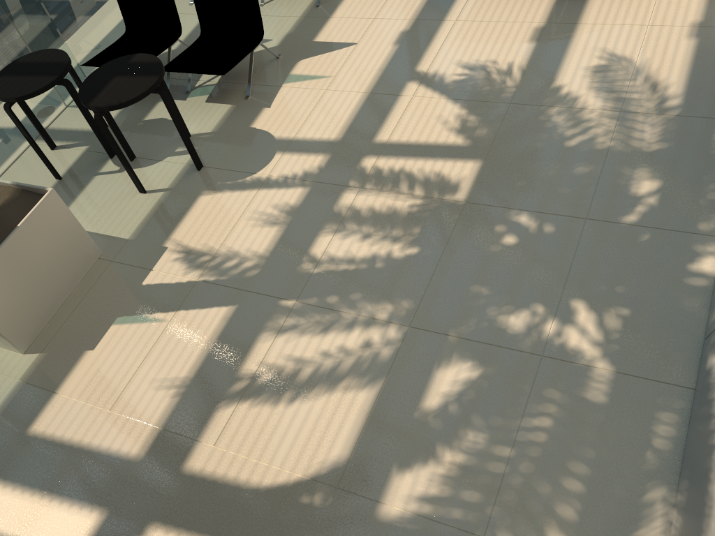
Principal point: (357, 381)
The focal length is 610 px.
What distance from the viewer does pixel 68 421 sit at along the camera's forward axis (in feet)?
12.9

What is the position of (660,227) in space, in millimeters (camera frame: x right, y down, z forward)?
(1915, -969, 3843)

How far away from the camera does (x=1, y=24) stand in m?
5.33

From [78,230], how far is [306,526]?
9.50 ft

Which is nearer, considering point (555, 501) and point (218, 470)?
point (555, 501)

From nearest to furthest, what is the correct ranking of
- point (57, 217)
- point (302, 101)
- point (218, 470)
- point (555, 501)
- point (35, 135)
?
point (555, 501)
point (218, 470)
point (57, 217)
point (302, 101)
point (35, 135)

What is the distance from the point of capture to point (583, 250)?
3.87m

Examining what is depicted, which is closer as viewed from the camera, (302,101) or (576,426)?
(576,426)

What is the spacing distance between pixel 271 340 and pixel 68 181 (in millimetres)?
2875

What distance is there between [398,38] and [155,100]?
2373 millimetres

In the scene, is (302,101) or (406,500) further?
(302,101)

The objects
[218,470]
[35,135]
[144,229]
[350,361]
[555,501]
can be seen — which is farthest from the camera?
[35,135]

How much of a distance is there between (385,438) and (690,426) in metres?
1.57

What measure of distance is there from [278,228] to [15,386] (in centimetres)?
214

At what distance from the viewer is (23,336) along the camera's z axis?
14.1 feet

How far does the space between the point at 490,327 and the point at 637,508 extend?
131cm

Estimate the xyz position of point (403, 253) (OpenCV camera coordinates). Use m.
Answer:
(0.32, -0.87, 4.15)

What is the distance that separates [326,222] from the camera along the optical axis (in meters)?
4.46

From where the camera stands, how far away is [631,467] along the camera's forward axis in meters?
3.07

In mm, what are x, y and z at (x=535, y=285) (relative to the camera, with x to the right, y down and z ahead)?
(1111, -594, 3790)

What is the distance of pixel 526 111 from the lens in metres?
4.70

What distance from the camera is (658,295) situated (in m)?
3.58

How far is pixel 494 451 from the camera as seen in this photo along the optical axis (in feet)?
10.7
